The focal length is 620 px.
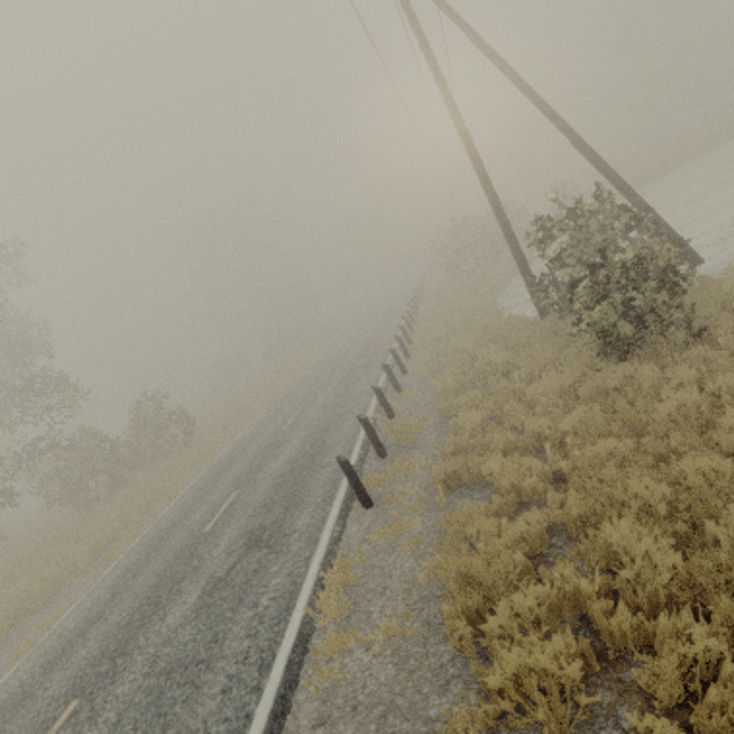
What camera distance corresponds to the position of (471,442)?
11.2m

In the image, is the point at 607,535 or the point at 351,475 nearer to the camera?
the point at 607,535

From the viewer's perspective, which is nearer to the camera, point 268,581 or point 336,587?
point 336,587

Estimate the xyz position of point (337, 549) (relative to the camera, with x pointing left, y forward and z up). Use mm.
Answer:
(508, 9876, -2872)

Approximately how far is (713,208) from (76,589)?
2409cm

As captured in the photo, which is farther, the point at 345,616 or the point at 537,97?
the point at 537,97

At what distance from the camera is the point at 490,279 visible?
31326mm

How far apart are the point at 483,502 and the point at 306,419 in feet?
39.7

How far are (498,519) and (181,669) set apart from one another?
4.61 metres

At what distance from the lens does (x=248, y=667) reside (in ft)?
24.5

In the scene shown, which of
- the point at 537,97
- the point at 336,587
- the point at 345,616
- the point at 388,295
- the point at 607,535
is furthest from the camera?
the point at 388,295

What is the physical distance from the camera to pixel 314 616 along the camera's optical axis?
320 inches

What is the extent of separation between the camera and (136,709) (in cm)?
766

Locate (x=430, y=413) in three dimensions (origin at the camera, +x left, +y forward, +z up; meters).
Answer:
(-1.42, 14.78, -1.08)

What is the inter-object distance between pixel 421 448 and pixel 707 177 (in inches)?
1029

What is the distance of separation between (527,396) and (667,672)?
7.42 meters

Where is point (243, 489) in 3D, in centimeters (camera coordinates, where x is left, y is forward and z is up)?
(325, 1579, -313)

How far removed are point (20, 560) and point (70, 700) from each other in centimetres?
1654

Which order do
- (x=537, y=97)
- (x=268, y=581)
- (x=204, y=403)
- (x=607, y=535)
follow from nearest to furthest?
(x=607, y=535) → (x=268, y=581) → (x=537, y=97) → (x=204, y=403)

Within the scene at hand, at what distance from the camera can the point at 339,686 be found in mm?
6615
